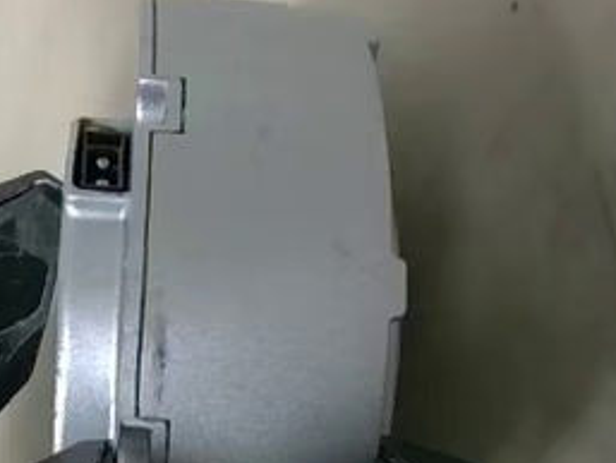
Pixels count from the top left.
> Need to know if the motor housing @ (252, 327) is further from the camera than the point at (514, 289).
no
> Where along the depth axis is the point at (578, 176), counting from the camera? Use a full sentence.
In camera coordinates, the point at (578, 176) has a depth of 0.119 meters.
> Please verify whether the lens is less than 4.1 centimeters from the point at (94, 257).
no
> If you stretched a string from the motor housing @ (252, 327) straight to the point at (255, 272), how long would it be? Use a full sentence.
The estimated distance from the point at (255, 272) to the motor housing @ (252, 327) is 0.005 meters.
